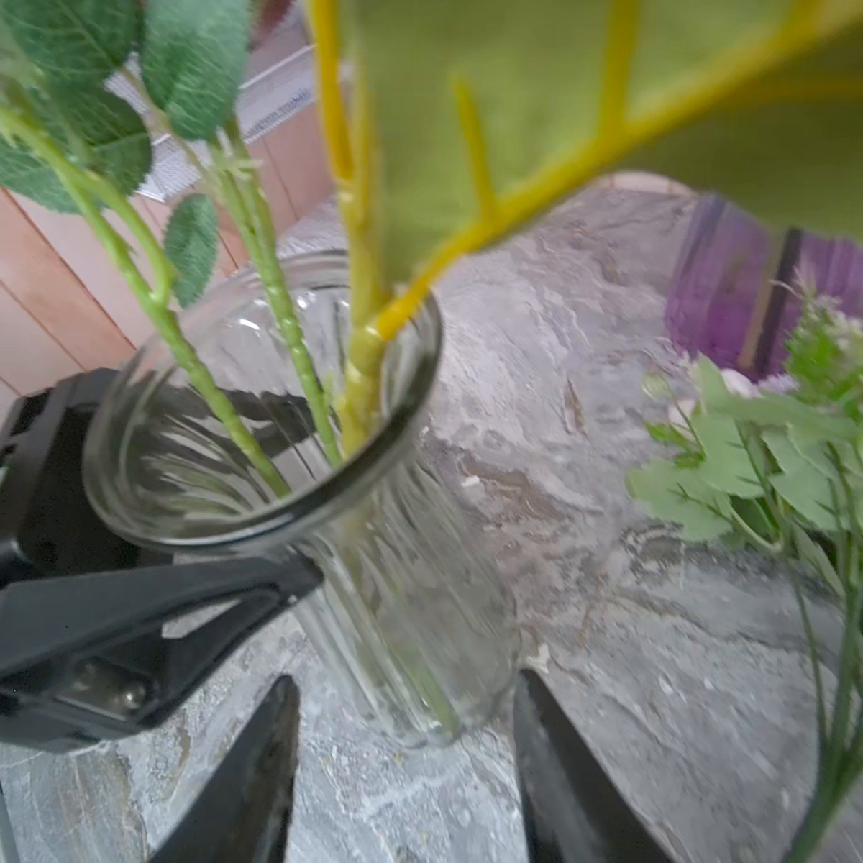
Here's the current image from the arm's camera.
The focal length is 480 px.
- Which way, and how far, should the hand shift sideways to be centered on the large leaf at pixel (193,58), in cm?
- 6.1 cm to the left
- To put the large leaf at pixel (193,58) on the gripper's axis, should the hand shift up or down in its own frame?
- up
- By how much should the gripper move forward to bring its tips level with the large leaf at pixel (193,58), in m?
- 0.088 m
